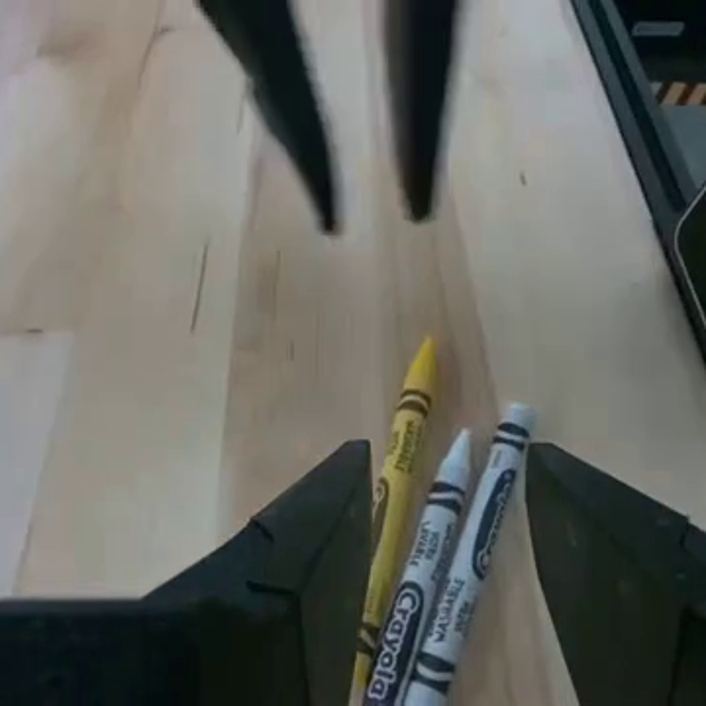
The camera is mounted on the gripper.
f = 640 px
**If the gripper moves 0.6 inches forward, will its fingertips undershoot the white crayon at (x=473, y=552)? Format: JSON**
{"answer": true}

**gripper moves left: farther from the yellow crayon at (x=391, y=510)? Format: JSON**
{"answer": false}

**To place the white crayon at (x=473, y=552) at the horizontal centre of the image, should we move it left or right? Format: JSON**
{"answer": "left"}

